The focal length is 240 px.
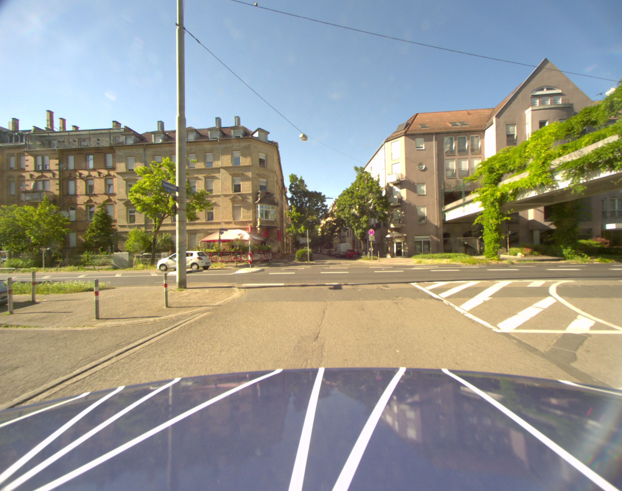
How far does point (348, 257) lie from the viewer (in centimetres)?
3480

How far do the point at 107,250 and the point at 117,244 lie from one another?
1.79 m

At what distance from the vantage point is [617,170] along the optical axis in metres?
10.1

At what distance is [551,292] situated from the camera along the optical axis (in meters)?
6.90

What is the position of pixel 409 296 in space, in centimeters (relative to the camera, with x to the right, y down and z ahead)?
(308, 158, 729)

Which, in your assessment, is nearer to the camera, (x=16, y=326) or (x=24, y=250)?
(x=16, y=326)

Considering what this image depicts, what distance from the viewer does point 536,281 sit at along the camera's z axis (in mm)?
8855

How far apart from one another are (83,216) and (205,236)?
17.5 m

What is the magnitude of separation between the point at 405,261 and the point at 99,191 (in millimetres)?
40405

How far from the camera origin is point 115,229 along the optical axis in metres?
32.1

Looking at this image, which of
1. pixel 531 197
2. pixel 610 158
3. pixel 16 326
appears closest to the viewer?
pixel 16 326

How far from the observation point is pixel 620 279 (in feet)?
29.2

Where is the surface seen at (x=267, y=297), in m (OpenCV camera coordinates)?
(-1.35, 1.68, 7.73)

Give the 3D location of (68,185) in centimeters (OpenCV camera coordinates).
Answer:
(-3329, -818, 3482)

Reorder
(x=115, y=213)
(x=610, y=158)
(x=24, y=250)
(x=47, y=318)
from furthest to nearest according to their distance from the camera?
1. (x=115, y=213)
2. (x=24, y=250)
3. (x=610, y=158)
4. (x=47, y=318)

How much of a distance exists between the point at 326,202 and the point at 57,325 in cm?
4497

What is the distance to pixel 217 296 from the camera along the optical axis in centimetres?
825

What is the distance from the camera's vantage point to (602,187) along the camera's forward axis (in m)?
14.2

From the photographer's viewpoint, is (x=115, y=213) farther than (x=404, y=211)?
Yes

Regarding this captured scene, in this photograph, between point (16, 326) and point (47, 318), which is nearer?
point (16, 326)

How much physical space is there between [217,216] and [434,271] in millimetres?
27474

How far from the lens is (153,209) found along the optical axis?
2112cm

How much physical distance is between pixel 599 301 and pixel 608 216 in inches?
1330
